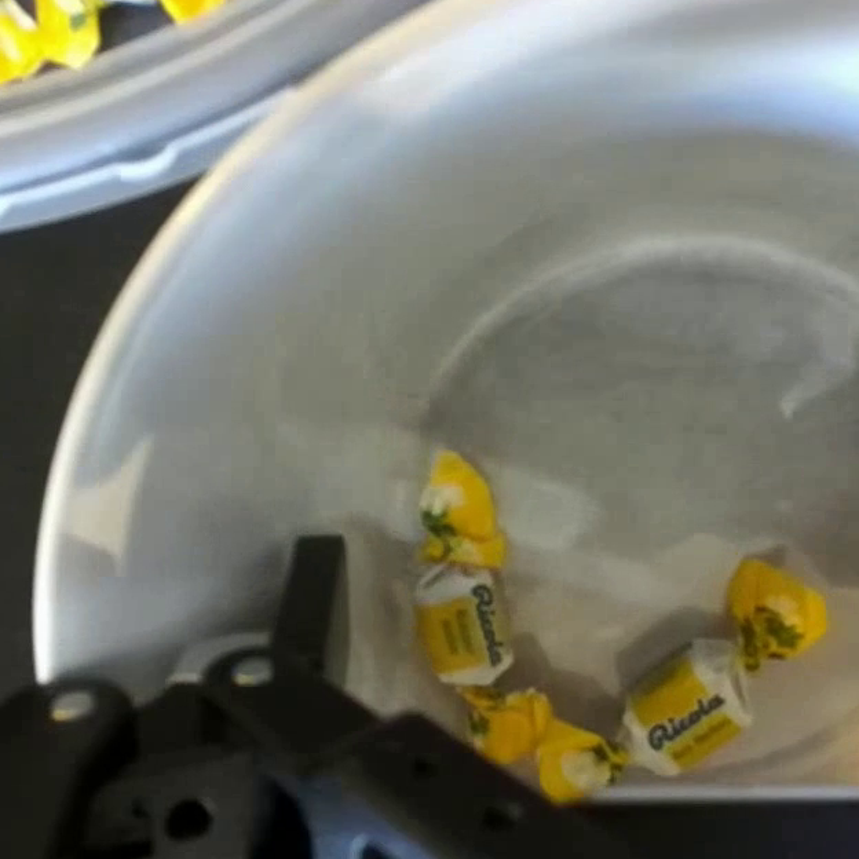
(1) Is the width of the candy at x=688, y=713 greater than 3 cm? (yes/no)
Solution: No
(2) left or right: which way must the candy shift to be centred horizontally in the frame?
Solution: left
